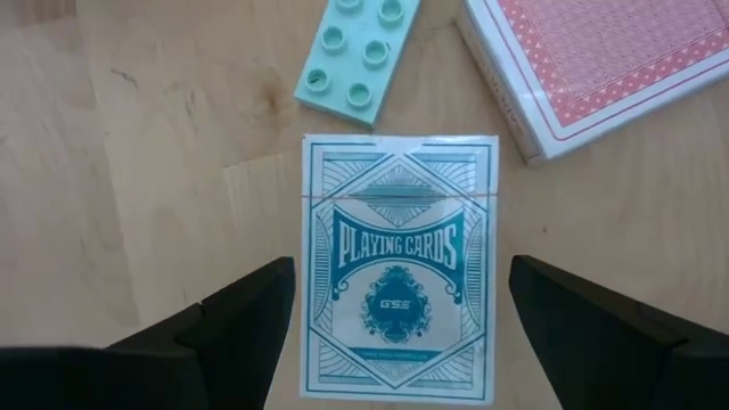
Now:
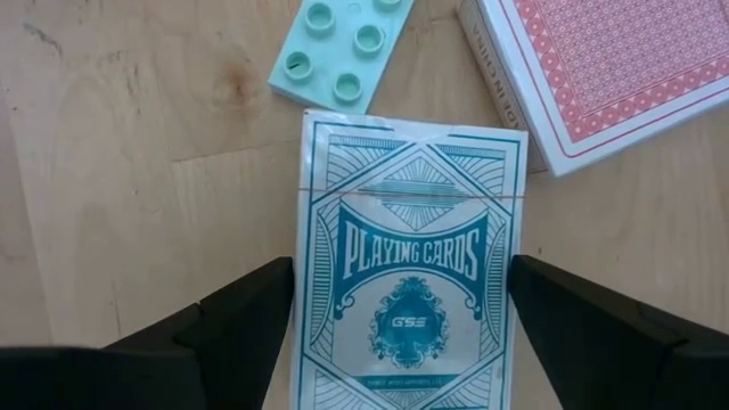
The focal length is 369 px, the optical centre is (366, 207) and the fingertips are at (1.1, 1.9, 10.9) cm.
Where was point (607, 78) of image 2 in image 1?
[594, 65]
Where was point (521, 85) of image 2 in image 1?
[511, 80]
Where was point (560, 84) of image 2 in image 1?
[548, 75]
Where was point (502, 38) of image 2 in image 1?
[491, 39]
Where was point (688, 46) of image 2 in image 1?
[674, 29]
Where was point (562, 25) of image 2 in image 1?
[547, 22]
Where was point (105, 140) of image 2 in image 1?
[171, 153]
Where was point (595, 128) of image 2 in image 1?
[583, 112]
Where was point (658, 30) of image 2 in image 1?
[643, 17]
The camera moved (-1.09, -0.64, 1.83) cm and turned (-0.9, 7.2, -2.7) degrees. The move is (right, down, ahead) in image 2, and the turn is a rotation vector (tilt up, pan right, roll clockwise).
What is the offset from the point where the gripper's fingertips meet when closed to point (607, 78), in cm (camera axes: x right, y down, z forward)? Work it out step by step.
Same point in image 1: (594, 65)
Lens distortion: small
Corrected for the turn = (594, 65) rotated by (0.9, -7.2, 2.7) degrees = (541, 77)
Disparity in x = 541 - 607 = -66 px
Pixels from centre = 541 - 366 = 175 px
Depth = (focal length * move right - pixels from centre * move ahead) / disparity = (369 * (-1.09) - 175 * 1.83) / (-66) = (-402.21 - 320.25) / (-66) = -722.46 / (-66) = 10.9 cm
Right of the camera = (x - centre x) * depth / focal length = (607 - 366) * 10.9 / 369 = 7.1 cm
Down from the camera = (y - centre y) * depth / focal length = (78 - 207) * 10.9 / 369 = -3.8 cm
From the fingertips = (right, down, depth) - fingertips = (7.1, -3.8, 10.9) - (1.1, 1.9, 10.9) = (6.0, -5.7, 0.0) cm
Between the fingers? no
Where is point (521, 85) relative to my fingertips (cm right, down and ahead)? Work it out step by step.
Same point in image 1: (511, 80)
Lens distortion: small
Corrected for the turn = (511, 80) rotated by (0.9, -7.2, 2.7) degrees = (466, 84)
Disparity in x = 466 - 521 = -55 px
Pixels from centre = 466 - 366 = 100 px
Depth = (focal length * move right - pixels from centre * move ahead) / disparity = (369 * (-1.09) - 100 * 1.83) / (-55) = (-402.21 - 183) / (-55) = -585.21 / (-55) = 10.6 cm
Right of the camera = (x - centre x) * depth / focal length = (521 - 366) * 10.6 / 369 = 4.5 cm
Down from the camera = (y - centre y) * depth / focal length = (85 - 207) * 10.6 / 369 = -3.5 cm
From the fingertips = (right, down, depth) - fingertips = (4.5, -3.5, 10.6) - (1.1, 1.9, 10.9) = (3.4, -5.4, -0.3) cm
Between the fingers? no
